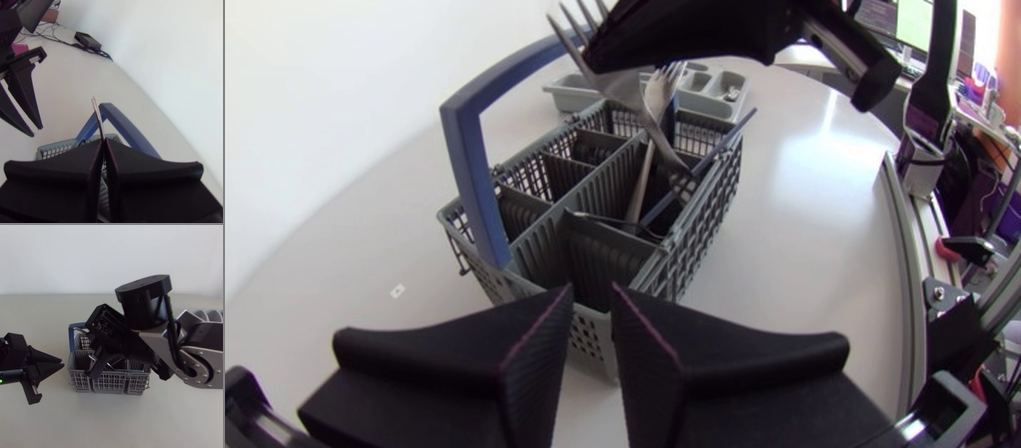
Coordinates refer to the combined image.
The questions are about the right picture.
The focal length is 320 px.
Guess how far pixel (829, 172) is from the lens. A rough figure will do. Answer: ~408 mm.
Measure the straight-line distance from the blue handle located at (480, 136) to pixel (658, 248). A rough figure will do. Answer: ~111 mm.
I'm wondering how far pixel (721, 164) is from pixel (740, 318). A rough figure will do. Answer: ~132 mm.
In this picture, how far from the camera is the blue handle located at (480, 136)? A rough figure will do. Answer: ~116 mm.
